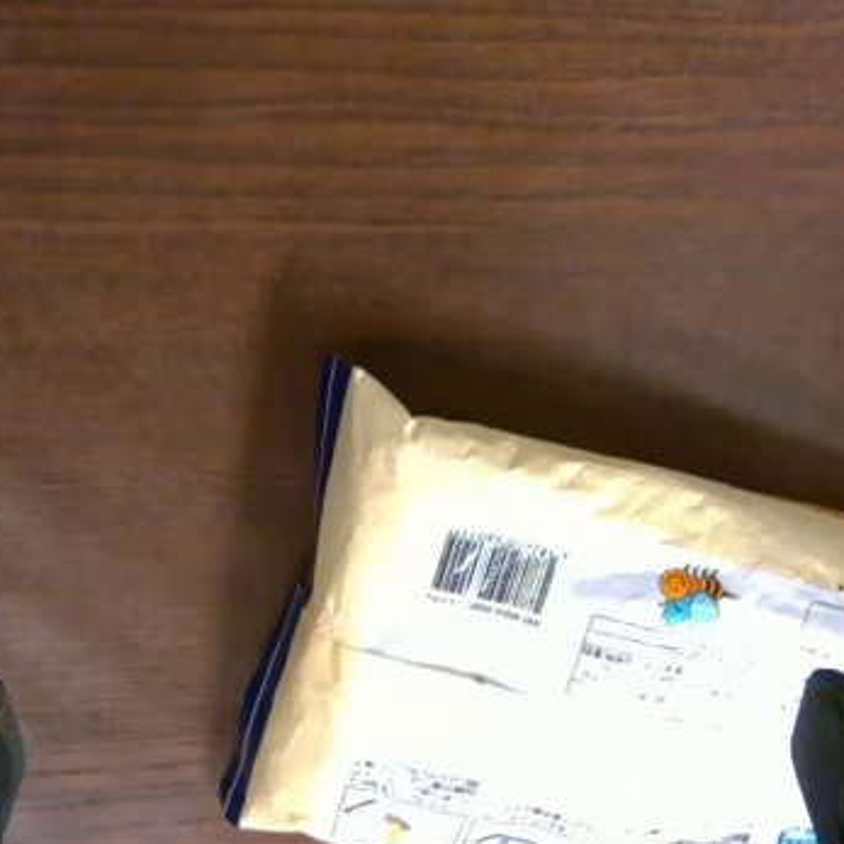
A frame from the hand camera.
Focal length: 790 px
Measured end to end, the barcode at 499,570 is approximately 0.024m.
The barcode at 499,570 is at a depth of 0.172m.
